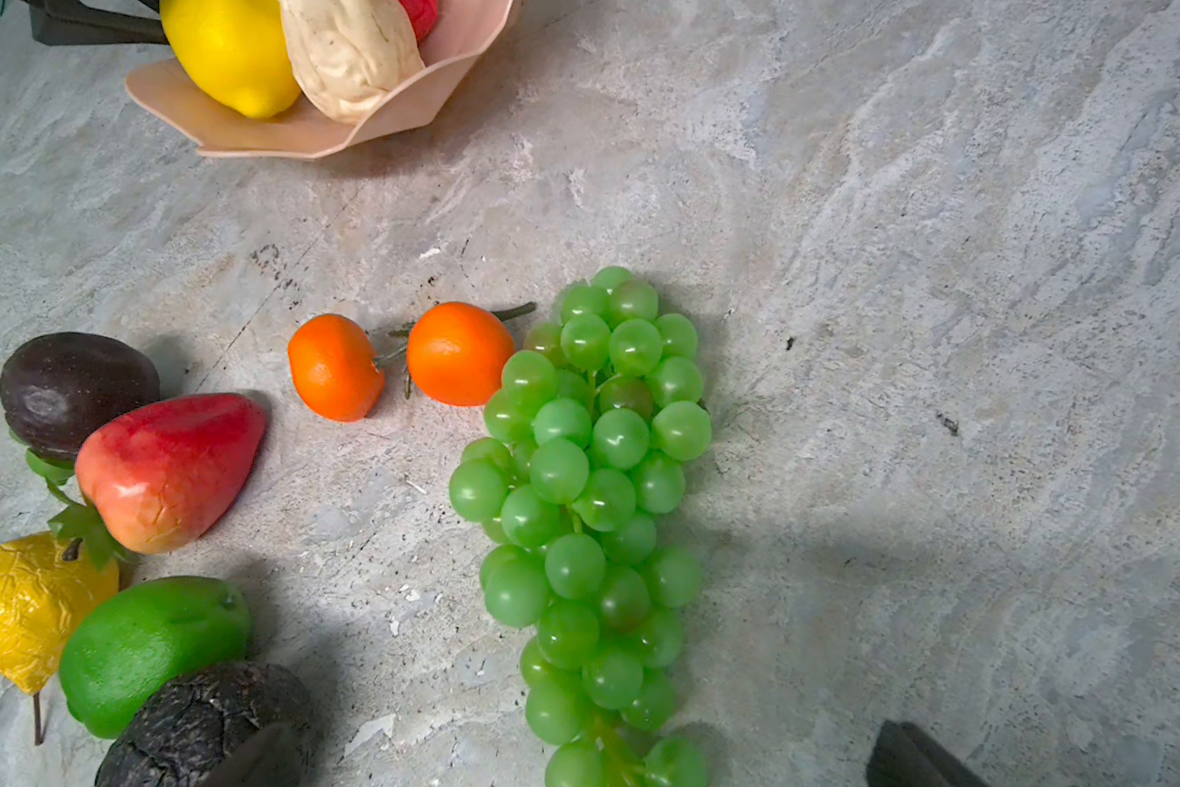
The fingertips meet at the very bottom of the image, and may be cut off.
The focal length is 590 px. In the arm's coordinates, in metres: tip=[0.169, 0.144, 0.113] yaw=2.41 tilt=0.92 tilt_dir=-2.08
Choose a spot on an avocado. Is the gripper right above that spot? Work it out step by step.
Avocado: pixel (72, 379)
Spot straight below the gripper: (663, 731)
Gap right in the picture: about -0.251 m
Gap up in the picture: about 0.131 m
Picture right, in the arm's axes = (cos(yaw), sin(yaw)) = (cos(2.41), sin(2.41)) = (-0.744, 0.668)
Picture up, in the arm's axes = (-sin(yaw), cos(yaw)) = (-0.668, -0.744)
Move = gap right * picture right + gap up * picture up = -0.251 * (-0.744, 0.668) + 0.131 * (-0.668, -0.744) = (0.099, -0.265) m
Target = tip + move = (0.169, 0.144) + (0.099, -0.265) = (0.268, -0.121) m
Distance to move = sqrt(0.099^2 + (-0.265)^2) = 0.283 m
Lined up (within 0.02 m)? 0.283 >= 0.02, so no
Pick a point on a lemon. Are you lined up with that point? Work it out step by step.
Lemon: pixel (224, 30)
Spot straight below the gripper: (663, 731)
Gap right in the picture: about -0.196 m
Gap up in the picture: about 0.298 m
Picture right, in the arm's axes = (cos(yaw), sin(yaw)) = (cos(2.41), sin(2.41)) = (-0.744, 0.668)
Picture up, in the arm's axes = (-sin(yaw), cos(yaw)) = (-0.668, -0.744)
Move = gap right * picture right + gap up * picture up = -0.196 * (-0.744, 0.668) + 0.298 * (-0.668, -0.744) = (-0.053, -0.353) m
Target = tip + move = (0.169, 0.144) + (-0.053, -0.353) = (0.116, -0.209) m
Distance to move = sqrt((-0.053)^2 + (-0.353)^2) = 0.357 m
Lined up (within 0.02 m)? 0.357 >= 0.02, so no
